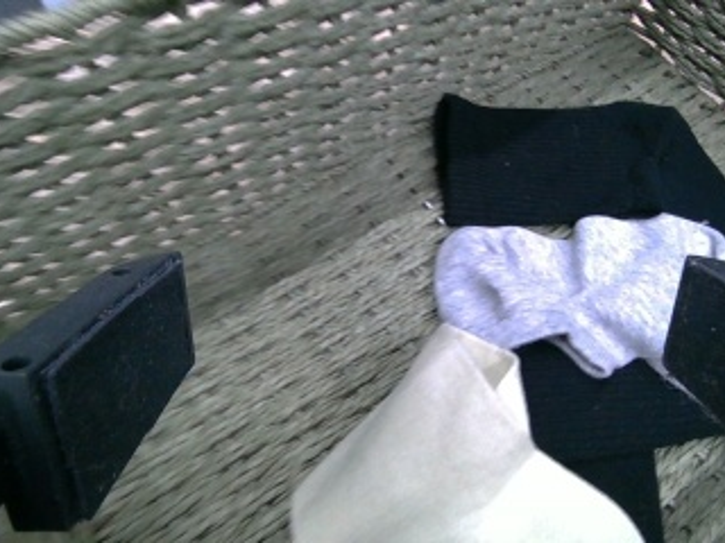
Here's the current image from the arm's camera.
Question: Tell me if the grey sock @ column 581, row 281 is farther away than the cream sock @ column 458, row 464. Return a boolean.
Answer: True

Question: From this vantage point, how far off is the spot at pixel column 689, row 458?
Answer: 19.2cm

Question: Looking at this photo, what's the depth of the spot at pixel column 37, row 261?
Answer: 18.4cm

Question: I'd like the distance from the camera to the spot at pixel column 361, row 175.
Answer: 25.0cm

